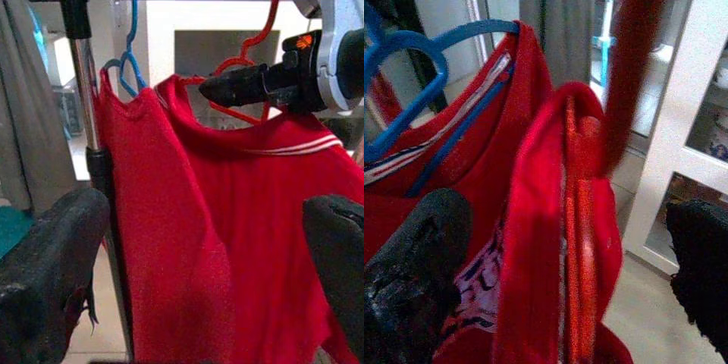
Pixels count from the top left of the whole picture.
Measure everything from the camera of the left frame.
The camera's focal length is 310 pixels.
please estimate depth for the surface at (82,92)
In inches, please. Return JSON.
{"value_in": 11.8}
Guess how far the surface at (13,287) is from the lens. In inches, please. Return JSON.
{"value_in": 2.2}
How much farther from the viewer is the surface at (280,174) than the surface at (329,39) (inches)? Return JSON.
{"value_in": 2.0}
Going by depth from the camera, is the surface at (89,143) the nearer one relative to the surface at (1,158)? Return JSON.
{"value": true}
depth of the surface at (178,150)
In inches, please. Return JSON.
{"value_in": 9.2}
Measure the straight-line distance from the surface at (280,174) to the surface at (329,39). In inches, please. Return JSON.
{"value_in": 4.2}
